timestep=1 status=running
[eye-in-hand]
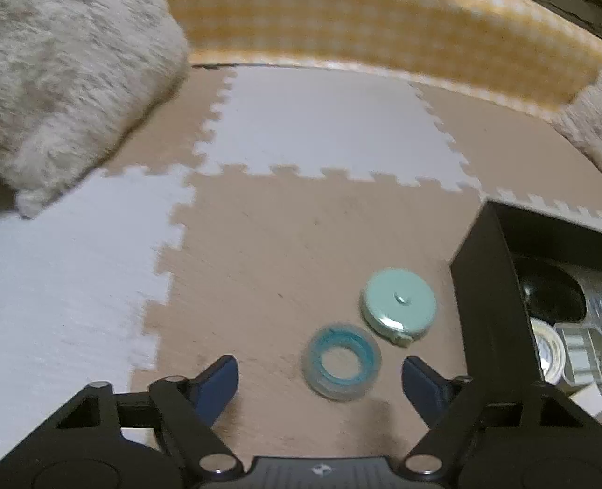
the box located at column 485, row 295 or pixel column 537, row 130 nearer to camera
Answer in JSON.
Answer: {"result": "box located at column 485, row 295"}
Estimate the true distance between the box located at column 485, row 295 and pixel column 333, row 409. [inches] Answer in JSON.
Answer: {"result_in": 4.5}
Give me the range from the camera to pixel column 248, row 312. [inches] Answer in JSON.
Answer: {"result_in": 8.4}
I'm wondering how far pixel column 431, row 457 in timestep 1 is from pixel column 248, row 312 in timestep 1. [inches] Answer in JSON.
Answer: {"result_in": 6.6}
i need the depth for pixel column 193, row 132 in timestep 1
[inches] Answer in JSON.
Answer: {"result_in": 13.9}
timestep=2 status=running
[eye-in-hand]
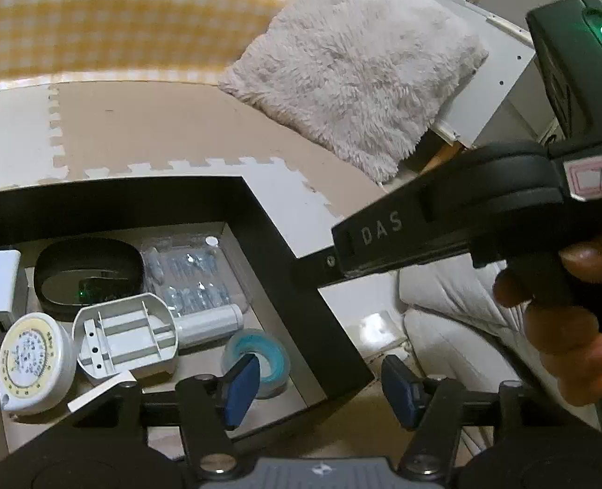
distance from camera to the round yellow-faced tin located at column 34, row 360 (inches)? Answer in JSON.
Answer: {"result_in": 5.2}
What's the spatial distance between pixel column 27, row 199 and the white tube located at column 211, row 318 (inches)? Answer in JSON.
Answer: {"result_in": 5.8}
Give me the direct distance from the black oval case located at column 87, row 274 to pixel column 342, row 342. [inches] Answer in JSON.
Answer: {"result_in": 6.3}
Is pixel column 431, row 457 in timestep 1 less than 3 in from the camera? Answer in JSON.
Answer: {"result": true}
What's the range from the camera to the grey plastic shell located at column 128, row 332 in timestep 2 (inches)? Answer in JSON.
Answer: {"result_in": 7.3}
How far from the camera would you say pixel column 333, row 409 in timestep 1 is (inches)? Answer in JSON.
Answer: {"result_in": 6.9}
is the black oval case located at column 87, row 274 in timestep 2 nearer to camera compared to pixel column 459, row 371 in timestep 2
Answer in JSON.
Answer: {"result": true}
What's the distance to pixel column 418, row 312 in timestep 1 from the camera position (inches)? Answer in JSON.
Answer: {"result_in": 8.2}
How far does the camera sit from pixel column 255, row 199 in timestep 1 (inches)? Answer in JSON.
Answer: {"result_in": 11.3}
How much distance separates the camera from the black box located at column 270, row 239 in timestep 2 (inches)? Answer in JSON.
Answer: {"result_in": 9.1}
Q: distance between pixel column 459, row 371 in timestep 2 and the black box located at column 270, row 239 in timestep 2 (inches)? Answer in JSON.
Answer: {"result_in": 7.4}
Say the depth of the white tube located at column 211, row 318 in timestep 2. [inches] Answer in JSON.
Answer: {"result_in": 8.2}
